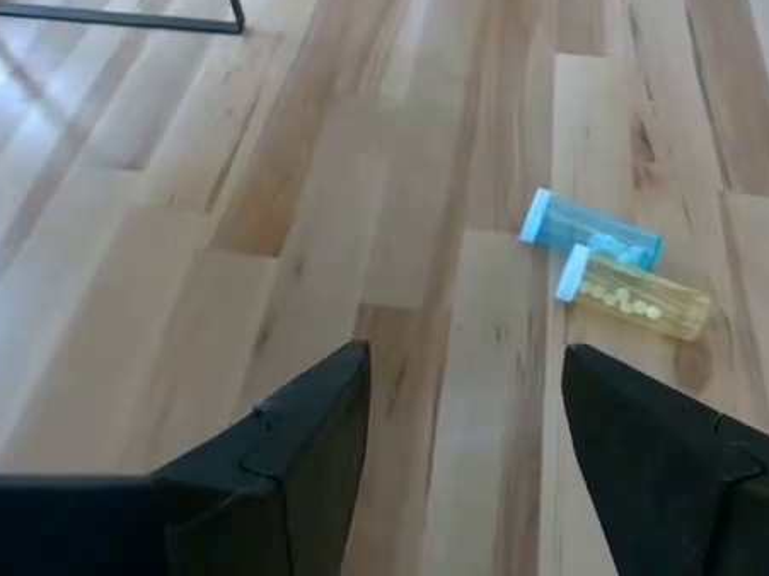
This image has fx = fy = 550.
If the photo were mistakenly rotated 180 degrees and then flipped top-to-bottom, which side of centre would the teal bottle located at (590,232) be on, left or right? Answer: Left
Could the gripper sweep through the whole left half of the photo and hit the yellow bottle located at (640,297)? Answer: No
Would a gripper nudging the teal bottle located at (590,232) straight to the image's vertical midline push it left or right? Answer: Left
